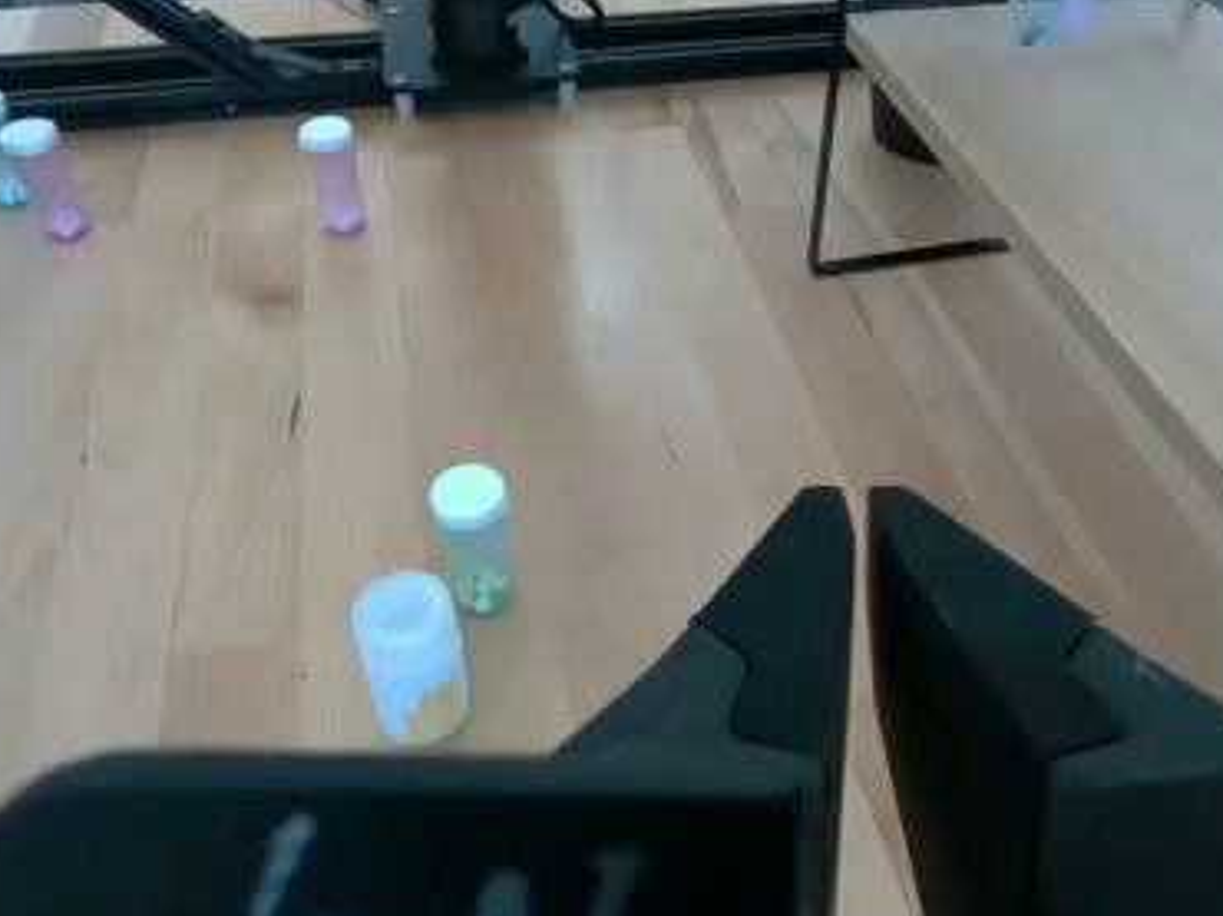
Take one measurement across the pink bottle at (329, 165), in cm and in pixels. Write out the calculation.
Real span ≈ 6.7 cm
Opposite edges: (322, 116), (340, 234)
Span in pixels = sqrt((340 - 322)^2 + (234 - 116)^2) = 119 px
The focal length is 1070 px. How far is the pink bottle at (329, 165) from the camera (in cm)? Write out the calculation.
Distance = focal length * real span / span in pixels = 1070 * 6.7 / 119 = 60.2 cm
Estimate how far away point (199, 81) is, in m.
0.708
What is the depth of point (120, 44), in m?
0.725
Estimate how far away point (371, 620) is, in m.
0.345
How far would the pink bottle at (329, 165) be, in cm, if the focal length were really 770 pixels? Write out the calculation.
Distance = focal length * real span / span in pixels = 770 * 6.7 / 119 = 43.4 cm
